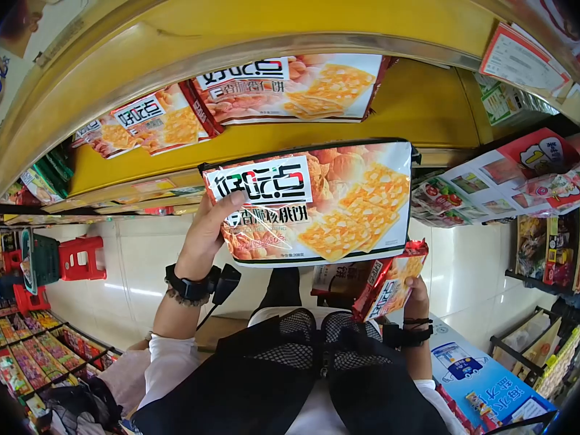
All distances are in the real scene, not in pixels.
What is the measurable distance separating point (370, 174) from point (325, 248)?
95mm

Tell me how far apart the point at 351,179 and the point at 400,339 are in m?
0.367

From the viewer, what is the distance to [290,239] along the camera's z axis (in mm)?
242

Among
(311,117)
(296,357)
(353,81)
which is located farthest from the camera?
(311,117)

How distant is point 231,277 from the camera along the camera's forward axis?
1.022 feet

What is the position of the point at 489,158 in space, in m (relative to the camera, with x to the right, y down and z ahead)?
(0.299, -0.084, 0.222)

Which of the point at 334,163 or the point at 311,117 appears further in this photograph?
the point at 311,117

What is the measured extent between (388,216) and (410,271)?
0.174m

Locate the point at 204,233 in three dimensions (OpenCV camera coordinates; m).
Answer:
(-0.099, 0.019, 0.244)

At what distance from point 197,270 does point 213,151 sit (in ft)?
0.576

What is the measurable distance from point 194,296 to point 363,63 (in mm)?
365

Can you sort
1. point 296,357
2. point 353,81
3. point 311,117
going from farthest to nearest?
point 311,117 > point 296,357 > point 353,81

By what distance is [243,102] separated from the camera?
26.1 centimetres

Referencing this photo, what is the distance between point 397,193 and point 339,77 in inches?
5.62

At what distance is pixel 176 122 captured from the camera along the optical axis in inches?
10.27

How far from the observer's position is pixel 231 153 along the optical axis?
309mm

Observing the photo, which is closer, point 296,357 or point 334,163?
point 334,163

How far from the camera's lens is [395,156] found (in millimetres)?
181

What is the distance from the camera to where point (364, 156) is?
0.187 m

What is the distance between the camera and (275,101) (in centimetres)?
25.6

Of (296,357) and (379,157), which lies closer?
(379,157)

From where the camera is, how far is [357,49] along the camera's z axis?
0.068 meters

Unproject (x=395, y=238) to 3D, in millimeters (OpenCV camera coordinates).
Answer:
(119, 25, 230)
